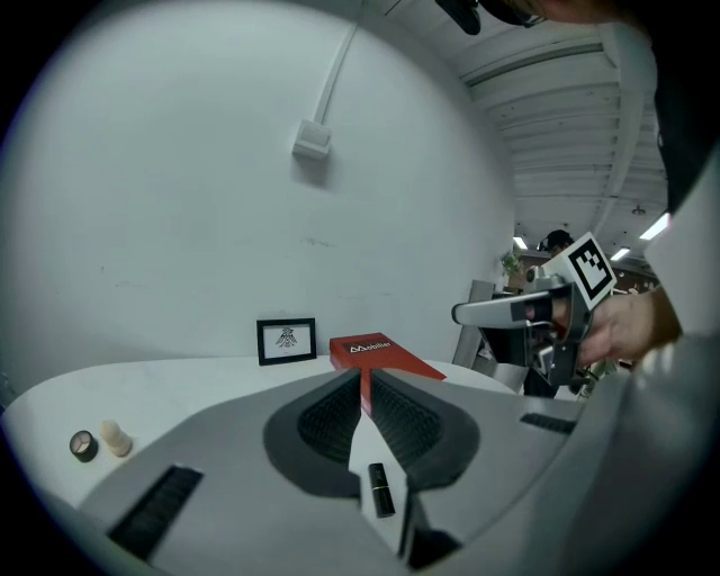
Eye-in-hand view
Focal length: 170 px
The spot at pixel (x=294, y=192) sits 37.6 cm from the camera.
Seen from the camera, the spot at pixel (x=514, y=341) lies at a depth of 15.9 cm.
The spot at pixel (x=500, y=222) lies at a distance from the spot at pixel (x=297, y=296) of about 155.6 cm.
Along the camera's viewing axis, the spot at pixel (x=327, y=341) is 49.5 cm out.
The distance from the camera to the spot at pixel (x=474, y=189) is 81.6 cm.
